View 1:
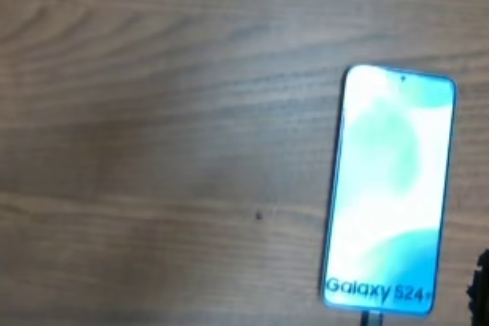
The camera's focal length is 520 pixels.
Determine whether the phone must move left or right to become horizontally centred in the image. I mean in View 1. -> Left.
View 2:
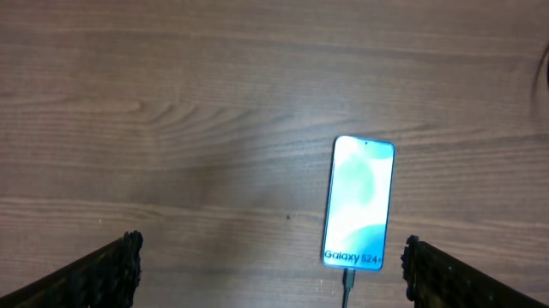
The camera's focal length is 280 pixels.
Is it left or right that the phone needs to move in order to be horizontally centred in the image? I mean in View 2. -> Left.
